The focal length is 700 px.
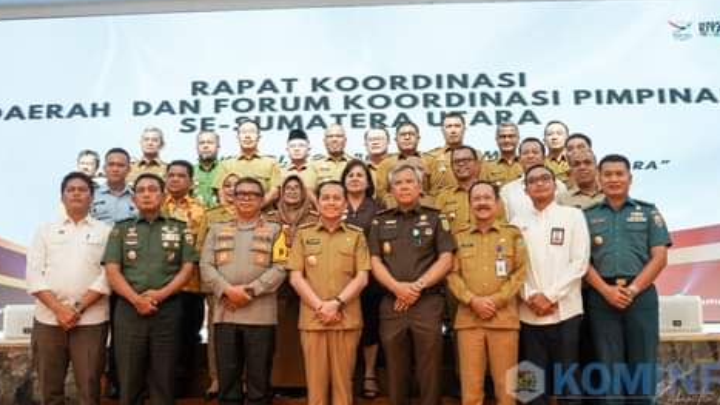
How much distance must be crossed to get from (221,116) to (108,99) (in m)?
1.08

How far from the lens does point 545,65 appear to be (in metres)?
6.37

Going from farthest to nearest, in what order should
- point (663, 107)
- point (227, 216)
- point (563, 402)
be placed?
point (663, 107)
point (227, 216)
point (563, 402)

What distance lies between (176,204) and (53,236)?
772mm

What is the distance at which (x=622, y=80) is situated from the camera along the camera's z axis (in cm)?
629

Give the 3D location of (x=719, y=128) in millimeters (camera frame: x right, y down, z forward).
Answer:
(3158, -652, 6172)

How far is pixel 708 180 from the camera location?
20.0 ft

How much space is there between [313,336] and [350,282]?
12.2 inches

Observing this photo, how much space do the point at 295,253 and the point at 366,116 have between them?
311 cm

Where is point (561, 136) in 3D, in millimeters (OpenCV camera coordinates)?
(1328, -437, 4615)

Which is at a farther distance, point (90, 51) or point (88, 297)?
point (90, 51)

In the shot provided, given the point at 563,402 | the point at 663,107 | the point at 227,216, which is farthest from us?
the point at 663,107

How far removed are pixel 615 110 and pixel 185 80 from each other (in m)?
3.92

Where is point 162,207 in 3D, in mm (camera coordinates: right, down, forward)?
(-1132, 26, 4031)

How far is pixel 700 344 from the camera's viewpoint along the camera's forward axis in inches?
183

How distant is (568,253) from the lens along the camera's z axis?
339 centimetres

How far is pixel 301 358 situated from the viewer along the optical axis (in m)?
3.88

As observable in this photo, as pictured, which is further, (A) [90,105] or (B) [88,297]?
(A) [90,105]

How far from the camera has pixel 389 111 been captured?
20.9 ft

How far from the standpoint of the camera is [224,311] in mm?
3446

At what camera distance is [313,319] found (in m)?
3.36

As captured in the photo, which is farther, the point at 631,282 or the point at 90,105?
the point at 90,105

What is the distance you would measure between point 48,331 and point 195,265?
2.53 feet
